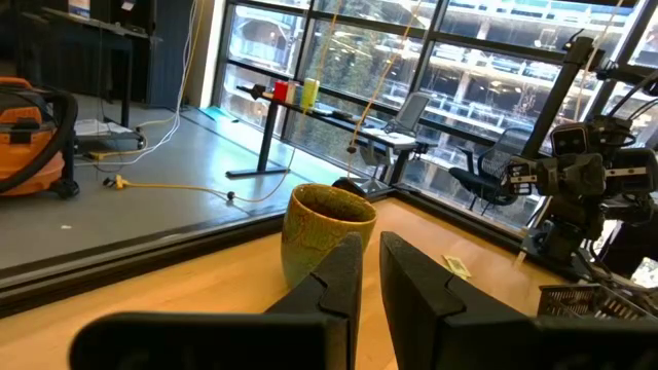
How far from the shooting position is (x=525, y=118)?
120.56 inches

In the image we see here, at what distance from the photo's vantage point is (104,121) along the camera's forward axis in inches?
121.14

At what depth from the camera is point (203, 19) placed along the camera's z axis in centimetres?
468.1

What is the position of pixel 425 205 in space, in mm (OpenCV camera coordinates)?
(228, 41, 815)

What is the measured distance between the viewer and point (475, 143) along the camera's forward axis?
10.821 feet

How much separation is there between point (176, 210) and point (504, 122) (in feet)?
9.734

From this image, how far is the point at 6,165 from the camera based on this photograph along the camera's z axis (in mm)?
1749

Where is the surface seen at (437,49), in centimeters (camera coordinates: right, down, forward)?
(108.0, -142.1, 339.0)

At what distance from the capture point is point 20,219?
1.766 m

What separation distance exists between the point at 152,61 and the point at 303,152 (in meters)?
2.208

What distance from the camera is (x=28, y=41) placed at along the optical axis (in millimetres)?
2596

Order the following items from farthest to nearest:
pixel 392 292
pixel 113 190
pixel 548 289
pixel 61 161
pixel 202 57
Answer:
pixel 202 57
pixel 113 190
pixel 61 161
pixel 548 289
pixel 392 292

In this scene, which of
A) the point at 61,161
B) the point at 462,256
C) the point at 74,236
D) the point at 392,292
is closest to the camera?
the point at 392,292

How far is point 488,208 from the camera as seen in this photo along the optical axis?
3.014 metres

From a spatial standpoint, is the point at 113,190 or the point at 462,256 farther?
the point at 113,190

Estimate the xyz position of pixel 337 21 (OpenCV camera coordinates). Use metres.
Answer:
(0.067, -1.975, 3.904)

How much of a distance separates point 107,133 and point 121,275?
3.209m

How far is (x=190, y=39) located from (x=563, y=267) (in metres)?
5.049

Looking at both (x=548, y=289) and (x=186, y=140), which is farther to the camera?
(x=186, y=140)

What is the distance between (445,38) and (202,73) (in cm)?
347.4

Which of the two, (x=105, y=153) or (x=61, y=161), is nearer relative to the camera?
(x=61, y=161)

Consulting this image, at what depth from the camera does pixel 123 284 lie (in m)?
0.332

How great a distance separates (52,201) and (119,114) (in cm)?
161.8
